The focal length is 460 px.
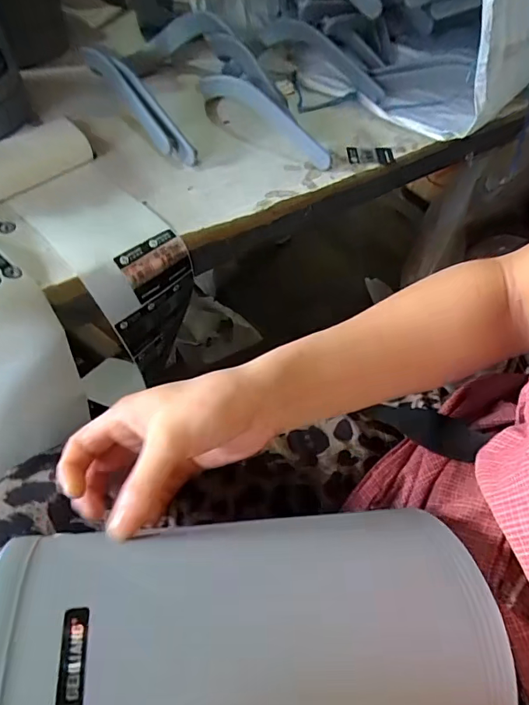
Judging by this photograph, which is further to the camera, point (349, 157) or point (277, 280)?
point (277, 280)

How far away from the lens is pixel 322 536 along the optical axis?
28.8cm

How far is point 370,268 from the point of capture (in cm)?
126.4

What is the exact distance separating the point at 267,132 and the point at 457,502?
42.2cm

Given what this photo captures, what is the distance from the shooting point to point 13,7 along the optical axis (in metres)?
0.58

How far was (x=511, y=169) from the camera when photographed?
643 mm

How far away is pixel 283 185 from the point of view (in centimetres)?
50.4

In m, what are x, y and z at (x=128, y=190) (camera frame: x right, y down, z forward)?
(-0.146, -0.174, 0.490)

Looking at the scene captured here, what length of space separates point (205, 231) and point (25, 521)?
11.52 inches

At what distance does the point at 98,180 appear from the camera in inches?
19.06

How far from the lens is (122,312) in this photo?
440 mm

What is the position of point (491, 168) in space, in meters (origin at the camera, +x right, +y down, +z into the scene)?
(0.319, -0.259, 0.641)

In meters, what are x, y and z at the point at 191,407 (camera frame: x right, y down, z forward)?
(-0.044, 0.033, 0.273)

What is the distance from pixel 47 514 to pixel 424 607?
0.831 ft

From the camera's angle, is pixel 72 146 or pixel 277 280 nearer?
pixel 72 146

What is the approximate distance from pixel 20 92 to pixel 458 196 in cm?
57.8

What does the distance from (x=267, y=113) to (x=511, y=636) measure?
0.51 meters

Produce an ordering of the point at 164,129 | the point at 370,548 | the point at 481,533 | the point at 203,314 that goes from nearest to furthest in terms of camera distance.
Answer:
the point at 370,548
the point at 481,533
the point at 164,129
the point at 203,314

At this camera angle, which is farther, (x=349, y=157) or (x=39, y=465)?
(x=349, y=157)

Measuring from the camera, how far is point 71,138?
48.2 centimetres

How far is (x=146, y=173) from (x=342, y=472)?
1.238ft

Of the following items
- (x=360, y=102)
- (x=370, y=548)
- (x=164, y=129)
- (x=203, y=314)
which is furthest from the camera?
(x=203, y=314)

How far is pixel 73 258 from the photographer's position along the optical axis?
1.584 feet
